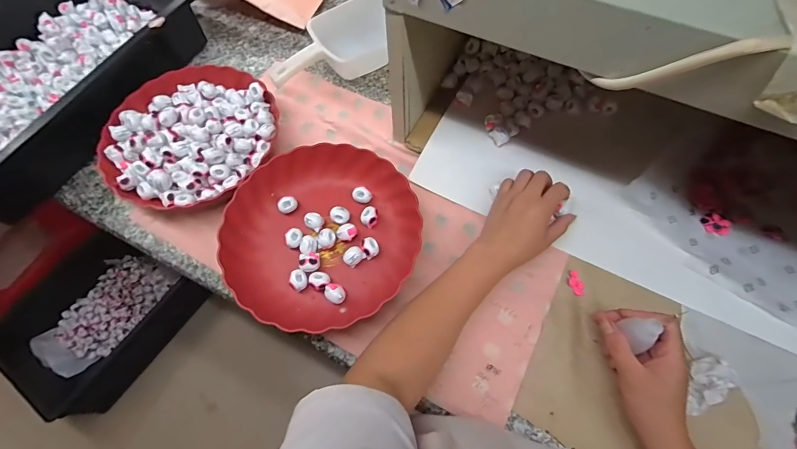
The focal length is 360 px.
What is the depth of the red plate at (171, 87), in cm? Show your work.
Endpoints: (99, 138), (275, 138)
Real size ≈ 25.8 cm
Apparent size = 275 − 99 = 176 px
Depth = focal length × real size ÷ apparent size = 360 × 25.8 ÷ 176 = 52.8 cm
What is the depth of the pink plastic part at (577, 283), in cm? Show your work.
Endpoints: (569, 271), (583, 295)
Real size ≈ 3.5 cm
Apparent size = √((583 − 569)² + (295 − 271)²) = 28 px
Depth = focal length × real size ÷ apparent size = 360 × 3.5 ÷ 28 = 45.0 cm
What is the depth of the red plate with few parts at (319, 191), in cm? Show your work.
Endpoints: (218, 240), (422, 241)
Real size ≈ 26.5 cm
Apparent size = √((422 − 218)² + (241 − 240)²) = 204 px
Depth = focal length × real size ÷ apparent size = 360 × 26.5 ÷ 204 = 46.8 cm
